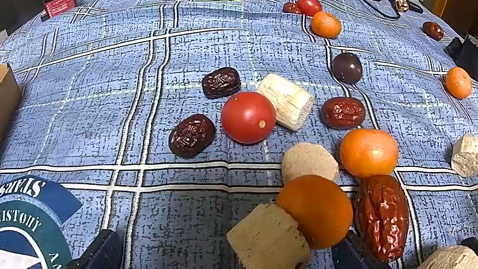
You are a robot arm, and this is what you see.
Prompt: If someone viewed this photo upside down, would the pale fuzzy fruit near column 305, row 158 look higher than the small red tomato near column 248, row 116 to them?
Response: yes

Prompt: If a robot used the pale fuzzy fruit near column 305, row 158's position as its estimate of where the dark wrinkled date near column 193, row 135 is, which way would that estimate be off in the image, right or left?
Response: right

Prompt: Is the pale fuzzy fruit near column 305, row 158 the wrong answer to 'which is more to the right in this image, the pale fuzzy fruit near column 305, row 158 or the dark wrinkled date?'
Response: no

Prompt: Trimming the image upward from its lower edge, which of the small red tomato near column 248, row 116 or the pale fuzzy fruit near column 305, row 158 is the first to be trimmed off?
Response: the pale fuzzy fruit

